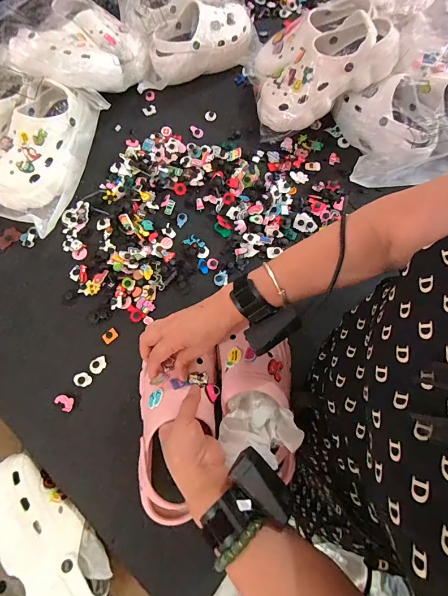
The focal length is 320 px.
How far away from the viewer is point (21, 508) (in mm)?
505

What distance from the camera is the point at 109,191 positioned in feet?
2.046

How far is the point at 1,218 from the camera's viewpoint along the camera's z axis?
1.999ft

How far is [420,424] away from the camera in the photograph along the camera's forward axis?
0.749ft

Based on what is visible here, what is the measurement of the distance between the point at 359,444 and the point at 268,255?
36.2cm

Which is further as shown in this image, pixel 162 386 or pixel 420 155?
pixel 420 155

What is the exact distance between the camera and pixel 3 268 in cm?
59.6

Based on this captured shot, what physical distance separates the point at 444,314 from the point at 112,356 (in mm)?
486

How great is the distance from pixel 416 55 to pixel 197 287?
58.6 cm

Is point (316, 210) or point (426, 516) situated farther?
point (316, 210)

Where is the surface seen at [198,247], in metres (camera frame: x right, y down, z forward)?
(-0.048, -0.099, 0.594)

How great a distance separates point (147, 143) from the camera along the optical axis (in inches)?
25.54

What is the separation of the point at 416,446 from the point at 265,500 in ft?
0.592

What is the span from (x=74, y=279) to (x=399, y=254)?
519 millimetres

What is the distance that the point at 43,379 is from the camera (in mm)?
544

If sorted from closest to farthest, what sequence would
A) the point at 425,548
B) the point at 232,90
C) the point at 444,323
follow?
the point at 425,548 < the point at 444,323 < the point at 232,90

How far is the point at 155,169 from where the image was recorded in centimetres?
63.2

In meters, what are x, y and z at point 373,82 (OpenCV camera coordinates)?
(0.277, -0.403, 0.559)

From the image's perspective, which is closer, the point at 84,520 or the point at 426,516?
the point at 426,516

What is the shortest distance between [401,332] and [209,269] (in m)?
0.380

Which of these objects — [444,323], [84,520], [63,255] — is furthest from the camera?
[63,255]

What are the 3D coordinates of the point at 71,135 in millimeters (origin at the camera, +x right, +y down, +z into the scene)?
(-297, -320, 598)

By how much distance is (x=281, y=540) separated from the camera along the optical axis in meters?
0.339
